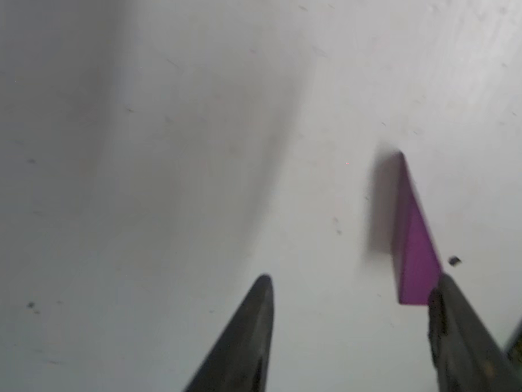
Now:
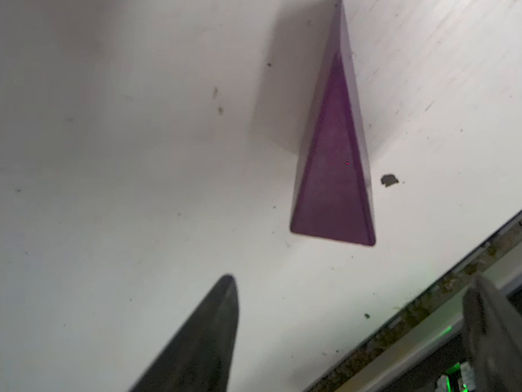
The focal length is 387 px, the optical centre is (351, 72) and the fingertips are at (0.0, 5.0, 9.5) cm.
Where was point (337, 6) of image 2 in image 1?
[401, 157]
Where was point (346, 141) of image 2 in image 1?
[423, 239]
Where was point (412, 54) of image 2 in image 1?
[450, 175]
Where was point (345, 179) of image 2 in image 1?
[427, 266]
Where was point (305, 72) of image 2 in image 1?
[388, 200]
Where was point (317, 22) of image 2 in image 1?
[391, 168]
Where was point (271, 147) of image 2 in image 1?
[373, 252]
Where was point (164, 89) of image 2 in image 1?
[305, 225]
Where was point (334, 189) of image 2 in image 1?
[421, 274]
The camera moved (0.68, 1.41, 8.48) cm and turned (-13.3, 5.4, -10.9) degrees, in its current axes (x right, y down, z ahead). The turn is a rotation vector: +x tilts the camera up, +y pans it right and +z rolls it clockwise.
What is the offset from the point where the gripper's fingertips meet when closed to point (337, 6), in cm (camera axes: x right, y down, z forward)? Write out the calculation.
Same point in image 1: (401, 157)
Lens distortion: small, but non-square pixels can throw off triangulation
Estimated depth ~ 10.4 cm
Right of the camera = (x - centre x) * depth / focal length = (337 - 351) * 10.4 / 387 = -0.4 cm
Down from the camera = (y - centre y) * depth / focal length = (6 - 72) * 10.4 / 387 = -1.8 cm
From the fingertips = (right, down, depth) - fingertips = (-0.4, -1.8, 10.4) - (0.0, 5.0, 9.5) = (-0.4, -6.8, 0.9) cm
Would closing now pinch that exact spot? no
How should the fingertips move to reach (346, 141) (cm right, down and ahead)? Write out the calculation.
Same point in image 1: (423, 239)
Lens distortion: small, but non-square pixels can throw off triangulation
Estimated depth ~ 9.5 cm
Right of the camera = (x - centre x) * depth / focal length = (346 - 351) * 9.5 / 387 = -0.1 cm
Down from the camera = (y - centre y) * depth / focal length = (141 - 72) * 9.5 / 387 = 1.7 cm
From the fingertips = (right, down, depth) - fingertips = (-0.1, 1.7, 9.5) - (0.0, 5.0, 9.5) = (-0.1, -3.3, 0.0) cm
Would closing now pinch that exact spot? no
